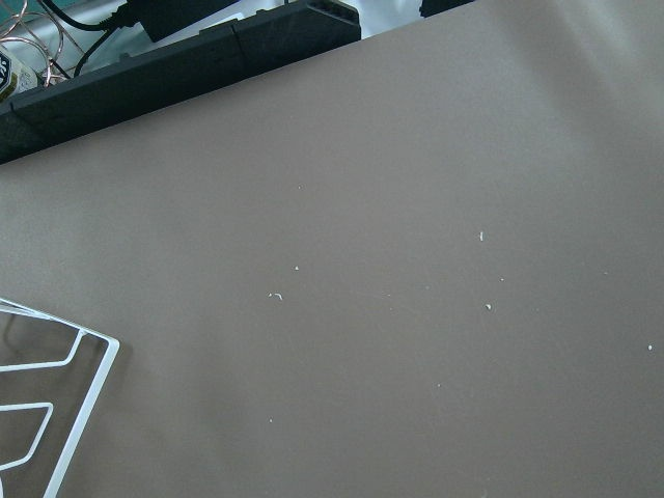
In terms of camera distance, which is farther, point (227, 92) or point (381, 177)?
point (227, 92)

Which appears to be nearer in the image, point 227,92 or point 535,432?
point 535,432

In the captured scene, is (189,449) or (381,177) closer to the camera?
(189,449)

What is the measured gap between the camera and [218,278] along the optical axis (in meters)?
0.382

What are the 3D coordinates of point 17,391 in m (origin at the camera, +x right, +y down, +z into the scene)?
(-0.241, 0.107, 0.367)

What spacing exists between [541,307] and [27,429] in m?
0.395

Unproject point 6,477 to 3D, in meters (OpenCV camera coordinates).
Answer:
(-0.239, 0.166, 0.351)

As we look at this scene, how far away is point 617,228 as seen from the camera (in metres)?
0.374

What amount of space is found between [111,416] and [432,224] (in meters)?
0.284

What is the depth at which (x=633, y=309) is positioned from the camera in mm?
358

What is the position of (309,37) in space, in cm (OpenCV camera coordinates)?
(-1.9, -18.2, 41.1)

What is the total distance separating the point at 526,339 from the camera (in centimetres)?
35.7

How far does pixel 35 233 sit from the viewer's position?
400 mm

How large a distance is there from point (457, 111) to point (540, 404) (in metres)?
0.240

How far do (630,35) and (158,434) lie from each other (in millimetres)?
508

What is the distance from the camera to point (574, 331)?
357 millimetres

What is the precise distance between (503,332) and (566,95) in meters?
0.209

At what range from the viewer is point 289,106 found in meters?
0.418

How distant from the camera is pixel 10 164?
0.418 m

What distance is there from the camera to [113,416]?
359mm

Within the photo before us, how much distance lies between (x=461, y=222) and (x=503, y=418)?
0.488 ft
